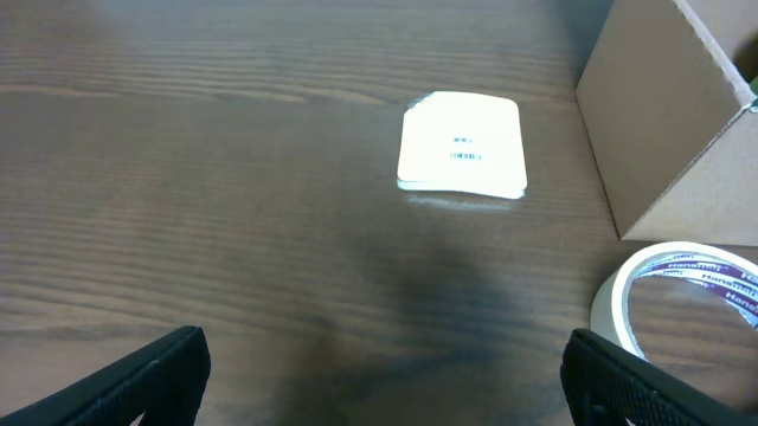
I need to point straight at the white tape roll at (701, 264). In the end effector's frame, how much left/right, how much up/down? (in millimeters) right: 162 mm / down: 35 mm
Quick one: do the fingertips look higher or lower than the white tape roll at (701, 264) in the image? lower
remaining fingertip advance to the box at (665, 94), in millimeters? 117 mm
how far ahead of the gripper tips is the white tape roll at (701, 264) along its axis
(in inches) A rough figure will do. 4 in
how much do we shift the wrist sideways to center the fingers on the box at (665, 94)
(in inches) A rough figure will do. right: 5 in
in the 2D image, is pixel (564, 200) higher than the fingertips yes
